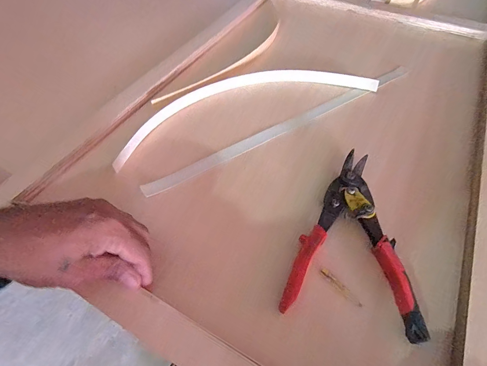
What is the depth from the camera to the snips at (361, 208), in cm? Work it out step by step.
Edge pixels: (352, 149), (427, 340)
Physical size across the line of sight ≈ 24.8 cm
Size in the image = √((427 − 352)² + (340 − 149)²) = 205 px
Focal length ≈ 280 px
Distance from the camera = focal length × physical size ÷ size in the image = 280 × 24.8 ÷ 205 = 33.9 cm
